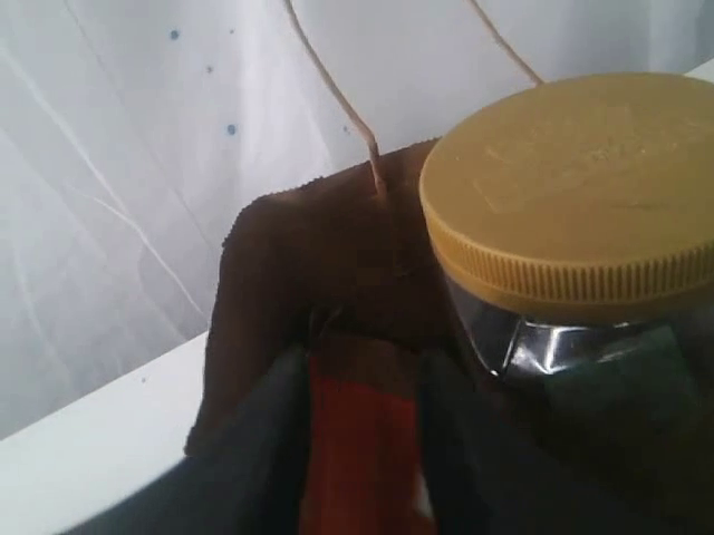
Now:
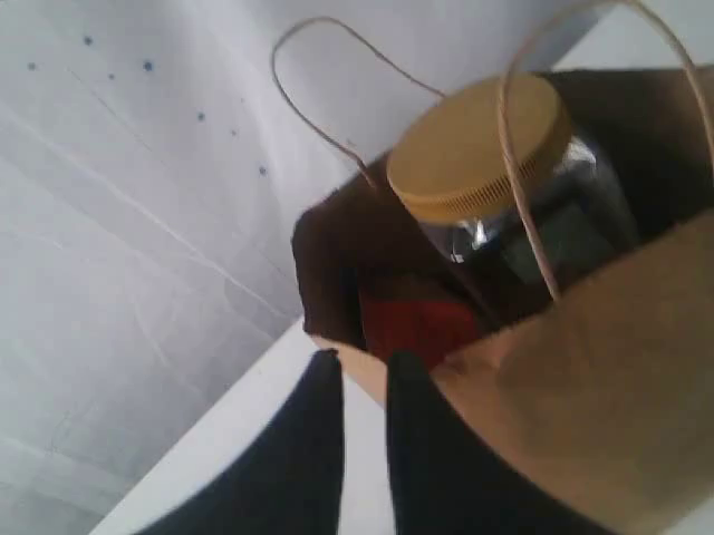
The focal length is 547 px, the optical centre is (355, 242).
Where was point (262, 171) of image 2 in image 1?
[231, 130]
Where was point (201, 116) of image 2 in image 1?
[174, 38]
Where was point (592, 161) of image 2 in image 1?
out of view
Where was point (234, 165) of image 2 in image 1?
[198, 113]
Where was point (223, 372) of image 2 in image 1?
[107, 358]
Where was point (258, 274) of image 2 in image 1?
[187, 254]
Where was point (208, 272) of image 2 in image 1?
[124, 233]
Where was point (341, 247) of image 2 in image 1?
[301, 273]
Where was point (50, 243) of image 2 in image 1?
out of view
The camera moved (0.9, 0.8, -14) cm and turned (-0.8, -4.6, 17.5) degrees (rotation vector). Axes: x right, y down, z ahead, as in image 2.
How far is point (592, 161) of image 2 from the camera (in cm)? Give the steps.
Same point in image 1: out of view, so can't triangulate
Depth by eye: about 27.5 cm
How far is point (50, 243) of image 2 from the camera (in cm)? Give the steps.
Same point in image 1: out of view, so can't triangulate
Depth by eye: about 63.9 cm
